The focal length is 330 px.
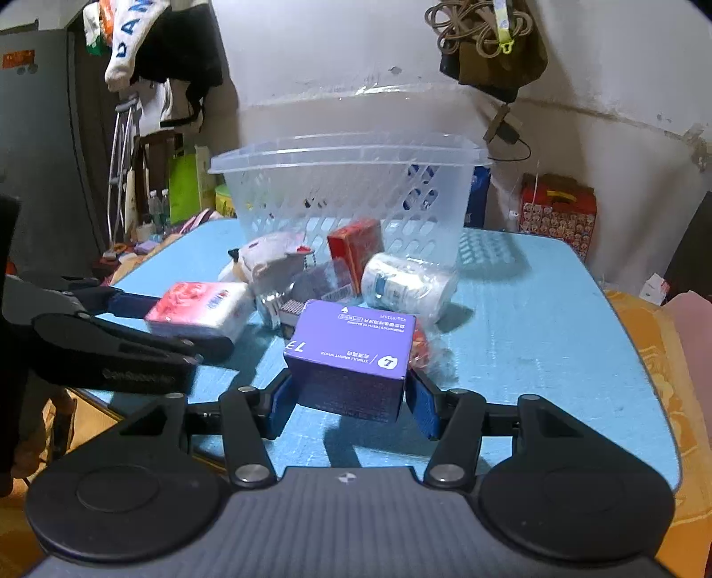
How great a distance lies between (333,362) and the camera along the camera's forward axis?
0.123 m

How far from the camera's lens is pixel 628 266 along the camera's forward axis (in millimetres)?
873

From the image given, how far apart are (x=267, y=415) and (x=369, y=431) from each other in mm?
98

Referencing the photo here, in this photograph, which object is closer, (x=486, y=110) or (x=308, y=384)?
(x=308, y=384)

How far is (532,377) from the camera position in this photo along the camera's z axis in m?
0.203

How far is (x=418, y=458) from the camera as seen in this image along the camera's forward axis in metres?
0.160

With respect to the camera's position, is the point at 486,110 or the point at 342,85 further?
the point at 342,85

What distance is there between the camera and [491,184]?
0.941 meters

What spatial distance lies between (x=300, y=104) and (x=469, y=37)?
639 millimetres

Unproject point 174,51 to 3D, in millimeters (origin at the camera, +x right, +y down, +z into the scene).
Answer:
(-599, -833, 767)

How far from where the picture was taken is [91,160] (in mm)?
1651

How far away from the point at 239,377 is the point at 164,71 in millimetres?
1130

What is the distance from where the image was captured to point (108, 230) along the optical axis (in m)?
1.352

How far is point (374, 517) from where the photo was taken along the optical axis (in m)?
0.045

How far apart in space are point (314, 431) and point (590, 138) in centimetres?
110.0

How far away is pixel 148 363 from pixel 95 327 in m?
0.041

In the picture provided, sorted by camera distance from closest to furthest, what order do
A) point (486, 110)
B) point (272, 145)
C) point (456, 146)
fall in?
point (456, 146)
point (272, 145)
point (486, 110)

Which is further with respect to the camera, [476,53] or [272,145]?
[476,53]

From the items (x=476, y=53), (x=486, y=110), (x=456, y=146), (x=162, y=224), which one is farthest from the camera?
(x=162, y=224)

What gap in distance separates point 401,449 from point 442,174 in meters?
0.221

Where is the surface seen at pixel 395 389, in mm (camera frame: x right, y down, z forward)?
(16, 34, 121)

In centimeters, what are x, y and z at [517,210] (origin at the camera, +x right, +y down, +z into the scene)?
(53.3, -28.2, 94.9)

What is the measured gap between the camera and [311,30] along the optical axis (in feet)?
2.788
